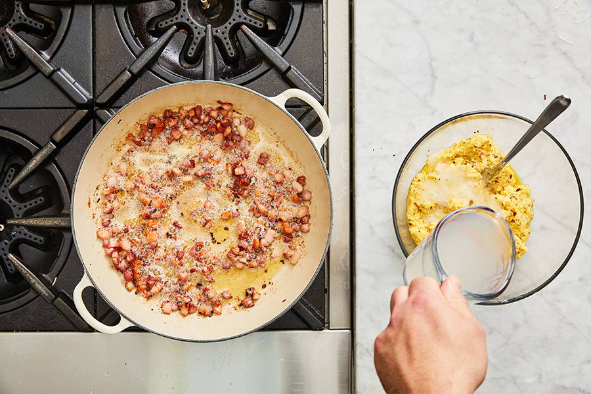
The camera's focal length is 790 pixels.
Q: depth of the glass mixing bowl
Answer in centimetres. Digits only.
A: 92.6
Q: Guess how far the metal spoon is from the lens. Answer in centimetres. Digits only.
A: 86.3
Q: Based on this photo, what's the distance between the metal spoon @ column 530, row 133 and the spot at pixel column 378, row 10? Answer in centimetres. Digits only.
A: 26.0
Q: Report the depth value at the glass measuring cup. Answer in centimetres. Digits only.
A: 86.2
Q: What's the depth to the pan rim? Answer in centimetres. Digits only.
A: 95.8
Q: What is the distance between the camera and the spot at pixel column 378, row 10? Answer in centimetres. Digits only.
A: 99.3
